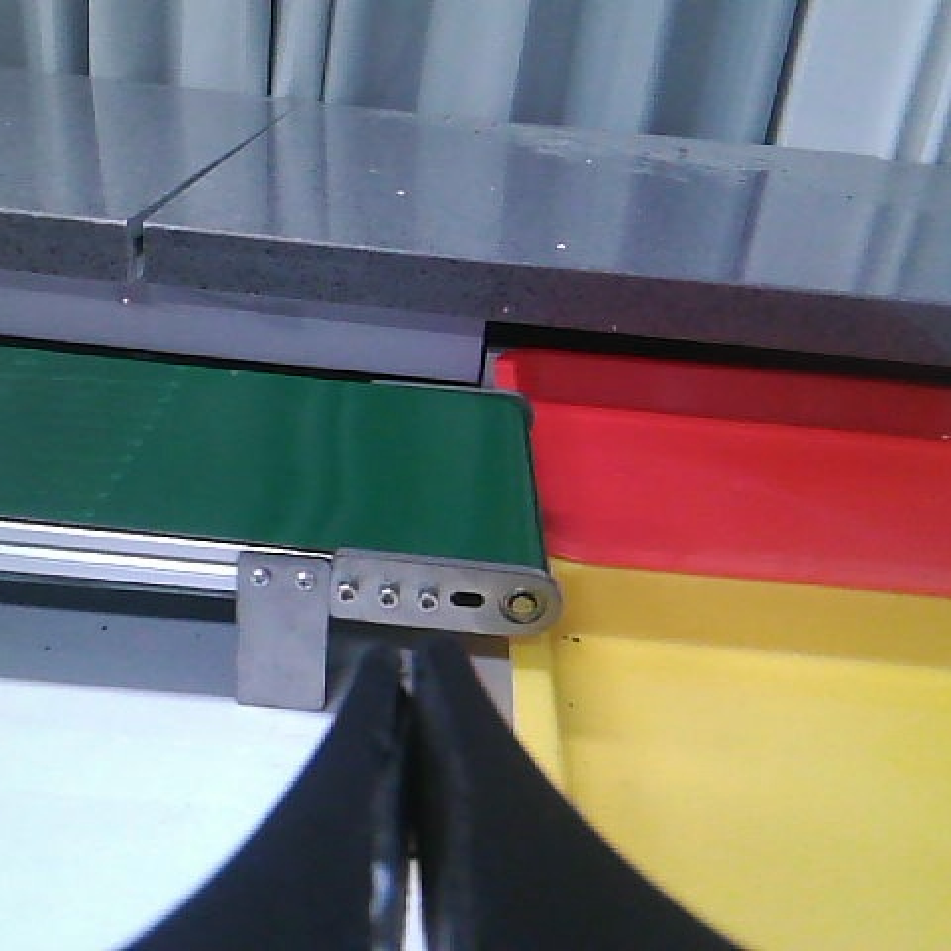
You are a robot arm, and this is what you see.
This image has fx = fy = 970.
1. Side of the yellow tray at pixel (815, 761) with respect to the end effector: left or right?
right
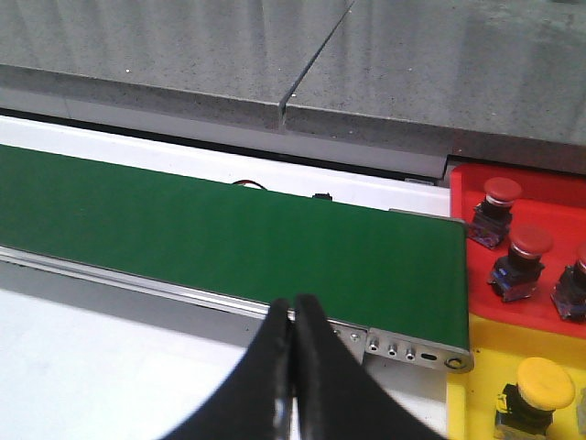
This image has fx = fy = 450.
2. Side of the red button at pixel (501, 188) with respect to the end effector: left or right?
right
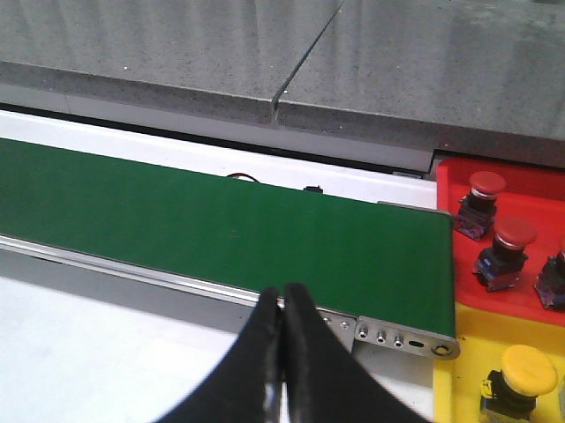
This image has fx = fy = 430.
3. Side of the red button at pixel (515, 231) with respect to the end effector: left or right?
right
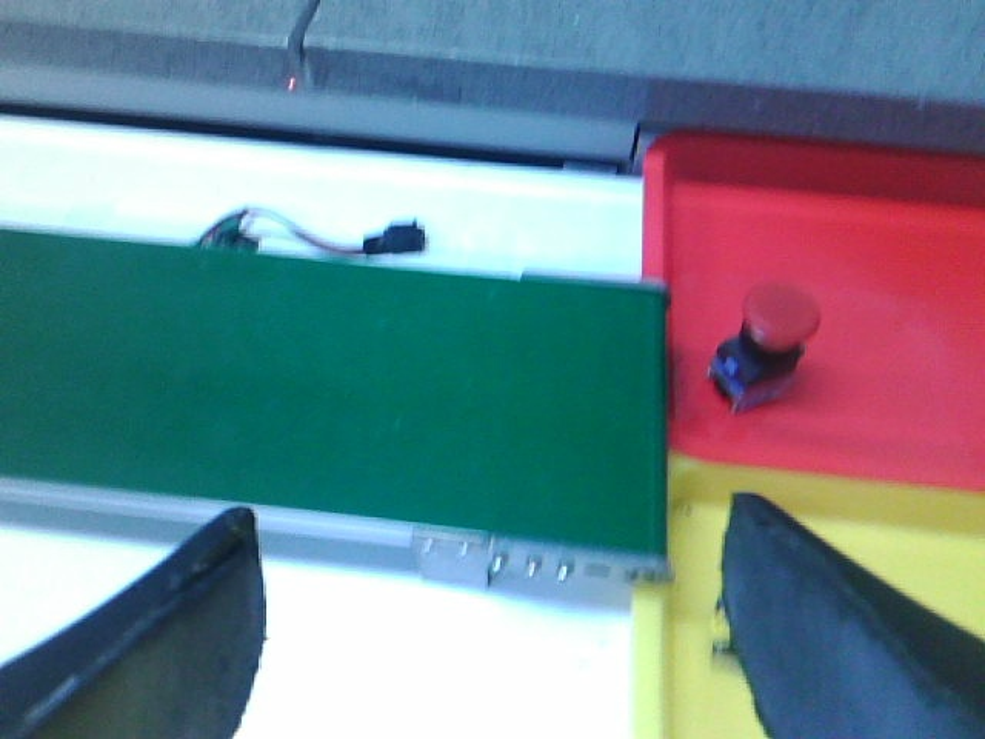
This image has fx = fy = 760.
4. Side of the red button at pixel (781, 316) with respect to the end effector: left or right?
right
